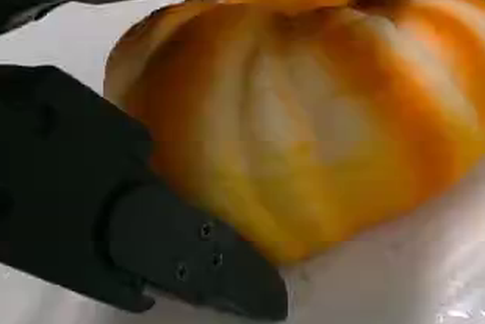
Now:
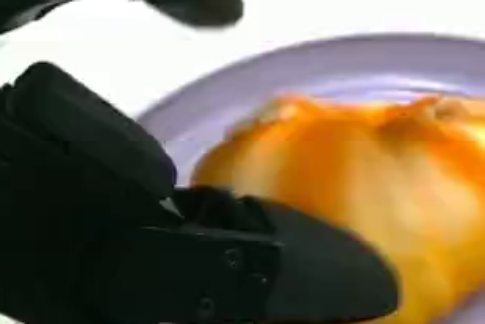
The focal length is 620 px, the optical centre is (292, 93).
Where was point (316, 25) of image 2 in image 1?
out of view
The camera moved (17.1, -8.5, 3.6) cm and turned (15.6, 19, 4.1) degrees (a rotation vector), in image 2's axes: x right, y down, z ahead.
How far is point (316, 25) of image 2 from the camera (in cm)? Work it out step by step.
Match in image 1: out of view, so can't triangulate
Depth by eye ≈ 34.1 cm
